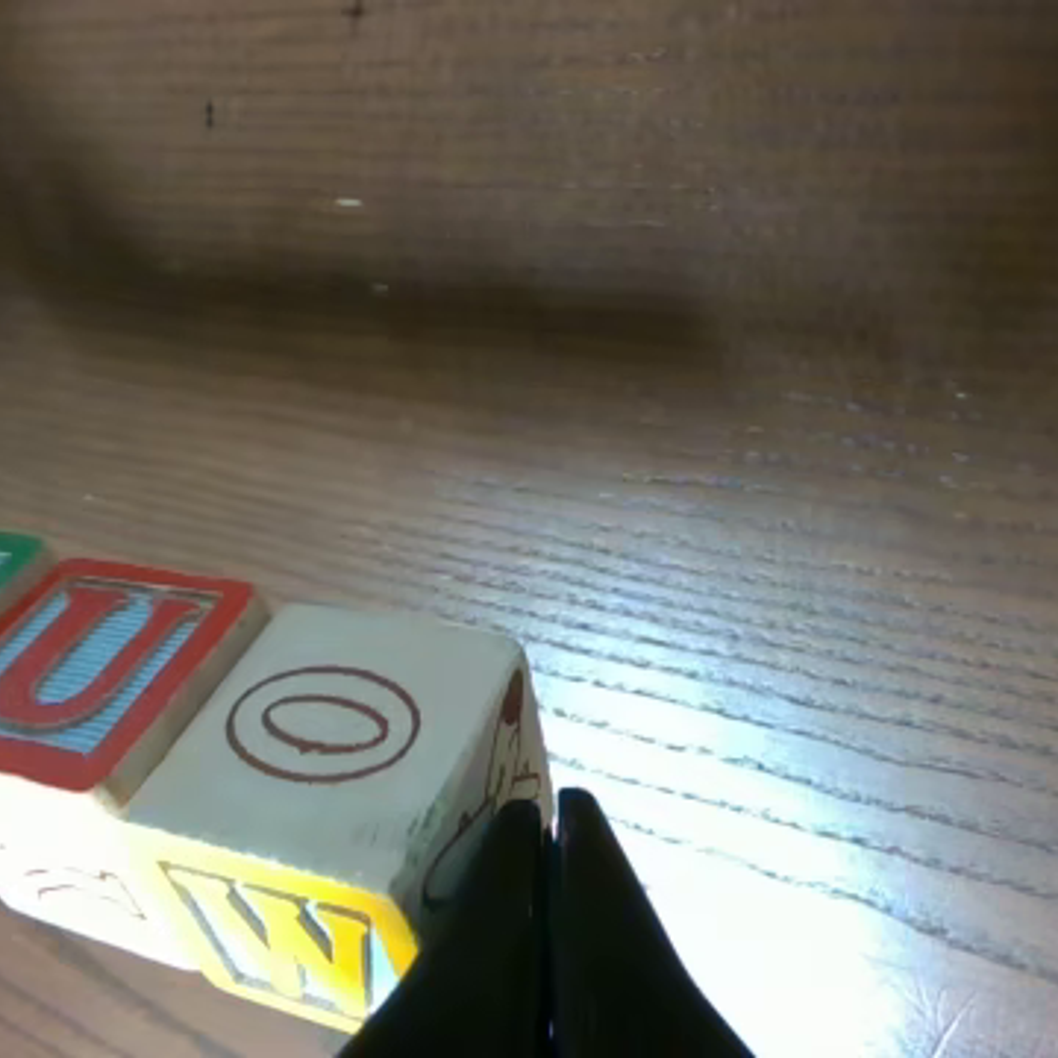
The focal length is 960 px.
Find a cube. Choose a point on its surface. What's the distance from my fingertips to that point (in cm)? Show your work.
Where the fingertips would meet: at (518, 875), depth ~ 9.5 cm
Cube: at (336, 777), depth ~ 8.8 cm
Forward = object depth - fingertip depth = 8.8 - 9.5 = -0.7 cm
Right of the fingertips ~ -1.7 cm
Down from the fingertips ~ -1.2 cm
Total distance = sqrt(forward**2 + right**2 + down**2) = sqrt((-0.7)**2 + (-1.7)**2 + (-1.2)**2) = 2.2 cm
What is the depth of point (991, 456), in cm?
15.2
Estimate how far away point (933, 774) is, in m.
0.163
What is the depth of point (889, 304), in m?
0.154
